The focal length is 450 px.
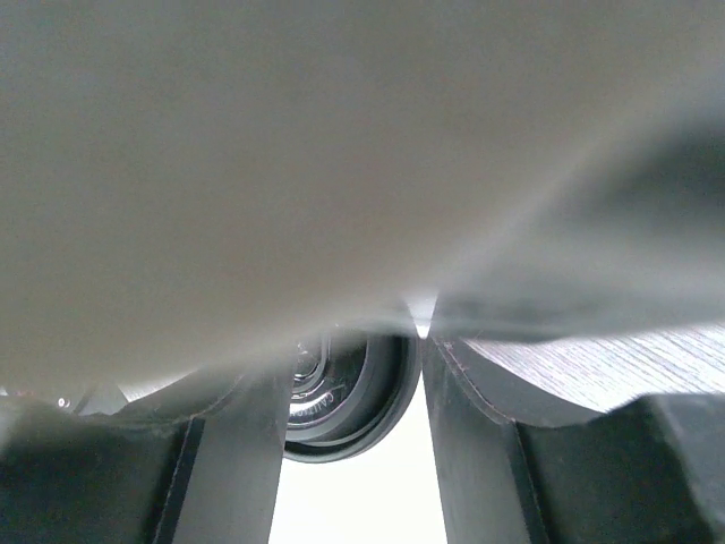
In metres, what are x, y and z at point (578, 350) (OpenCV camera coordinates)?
(0.119, 0.044, 0.246)

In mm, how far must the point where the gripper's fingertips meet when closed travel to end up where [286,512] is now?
223

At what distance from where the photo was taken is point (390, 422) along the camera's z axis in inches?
6.50

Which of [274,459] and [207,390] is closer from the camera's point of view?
[207,390]

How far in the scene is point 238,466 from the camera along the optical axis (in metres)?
0.081

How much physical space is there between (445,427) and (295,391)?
0.079 meters

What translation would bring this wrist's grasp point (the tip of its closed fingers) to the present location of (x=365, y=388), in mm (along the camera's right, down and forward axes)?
(3, 24, 11)

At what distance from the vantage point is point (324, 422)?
0.162m

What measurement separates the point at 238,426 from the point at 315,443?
0.093 meters

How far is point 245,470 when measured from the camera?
8.6 centimetres

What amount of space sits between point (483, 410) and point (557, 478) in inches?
0.78

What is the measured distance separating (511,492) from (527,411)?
0.041 ft

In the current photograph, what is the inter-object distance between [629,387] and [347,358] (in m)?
0.165

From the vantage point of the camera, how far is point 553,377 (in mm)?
249

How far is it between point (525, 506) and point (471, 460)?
1.9cm

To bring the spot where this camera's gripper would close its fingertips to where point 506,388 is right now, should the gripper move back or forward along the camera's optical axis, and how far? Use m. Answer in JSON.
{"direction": "back", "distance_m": 0.066}

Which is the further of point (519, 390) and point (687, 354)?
point (687, 354)

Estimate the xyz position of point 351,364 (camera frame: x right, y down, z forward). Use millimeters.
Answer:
(-5, 34, 162)

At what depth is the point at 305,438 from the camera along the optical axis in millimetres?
164

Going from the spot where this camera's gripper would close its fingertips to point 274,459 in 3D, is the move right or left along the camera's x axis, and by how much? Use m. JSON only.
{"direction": "left", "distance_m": 0.020}

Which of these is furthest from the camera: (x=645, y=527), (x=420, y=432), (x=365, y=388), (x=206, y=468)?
(x=420, y=432)

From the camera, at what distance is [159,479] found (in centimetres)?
5.6

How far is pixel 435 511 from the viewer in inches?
10.39

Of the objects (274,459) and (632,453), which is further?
(274,459)

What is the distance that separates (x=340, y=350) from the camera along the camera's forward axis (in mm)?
164

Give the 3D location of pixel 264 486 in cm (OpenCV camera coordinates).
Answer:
(-2.3, 5.0, 10.3)

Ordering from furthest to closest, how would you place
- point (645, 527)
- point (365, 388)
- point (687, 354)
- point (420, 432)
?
point (420, 432) > point (687, 354) > point (365, 388) > point (645, 527)
